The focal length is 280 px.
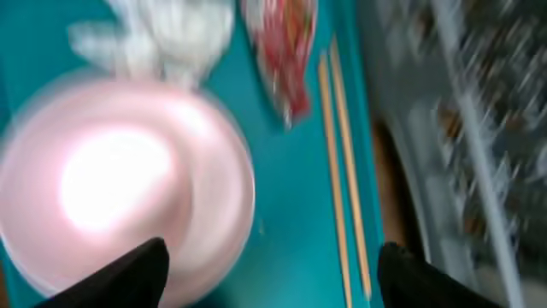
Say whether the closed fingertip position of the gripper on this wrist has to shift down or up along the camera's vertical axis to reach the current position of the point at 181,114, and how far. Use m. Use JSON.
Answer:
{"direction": "up", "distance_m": 0.065}

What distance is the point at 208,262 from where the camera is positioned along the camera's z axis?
224mm

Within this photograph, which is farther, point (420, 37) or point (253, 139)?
point (253, 139)

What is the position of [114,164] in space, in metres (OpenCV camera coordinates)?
(-0.117, 0.007, 0.203)

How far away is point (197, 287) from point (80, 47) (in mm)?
214

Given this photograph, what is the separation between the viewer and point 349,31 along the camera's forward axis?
24.6 centimetres

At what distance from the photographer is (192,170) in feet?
0.72

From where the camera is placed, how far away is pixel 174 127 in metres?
0.21

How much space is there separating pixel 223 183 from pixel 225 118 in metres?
0.05

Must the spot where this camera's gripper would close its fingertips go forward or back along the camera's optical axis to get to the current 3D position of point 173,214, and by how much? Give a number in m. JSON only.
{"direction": "forward", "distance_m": 0.123}

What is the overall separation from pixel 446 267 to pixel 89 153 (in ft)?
0.97

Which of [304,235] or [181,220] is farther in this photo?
[304,235]

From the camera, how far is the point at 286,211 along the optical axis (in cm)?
25.3

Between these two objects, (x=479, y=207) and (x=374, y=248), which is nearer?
(x=479, y=207)

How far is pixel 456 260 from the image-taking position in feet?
0.74

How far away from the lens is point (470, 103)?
0.584 feet

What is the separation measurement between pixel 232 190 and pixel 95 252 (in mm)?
106

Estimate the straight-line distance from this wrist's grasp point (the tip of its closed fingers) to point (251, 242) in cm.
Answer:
16.1

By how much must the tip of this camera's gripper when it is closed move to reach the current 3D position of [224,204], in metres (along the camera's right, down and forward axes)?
(-0.040, 0.006, 0.131)

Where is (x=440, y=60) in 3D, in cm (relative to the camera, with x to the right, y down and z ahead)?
(11.1, -6.4, 18.5)

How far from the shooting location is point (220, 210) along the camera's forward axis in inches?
8.90

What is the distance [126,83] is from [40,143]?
0.07m

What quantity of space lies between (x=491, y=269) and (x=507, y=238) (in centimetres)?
3.4

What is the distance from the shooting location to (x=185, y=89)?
0.21 m

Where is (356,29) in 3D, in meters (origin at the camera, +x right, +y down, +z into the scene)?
(0.073, -0.111, 0.244)
